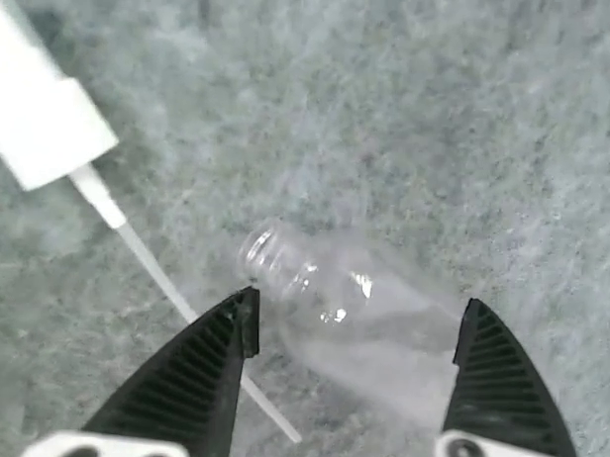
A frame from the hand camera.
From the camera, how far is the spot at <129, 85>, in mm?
That's 114 millimeters.
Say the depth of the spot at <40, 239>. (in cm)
Estimated at 12.3 centimeters.
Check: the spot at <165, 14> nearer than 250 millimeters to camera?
Yes.
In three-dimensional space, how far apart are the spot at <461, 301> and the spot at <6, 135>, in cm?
Best guess: 14.9 centimeters.
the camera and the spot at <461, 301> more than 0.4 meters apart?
No.
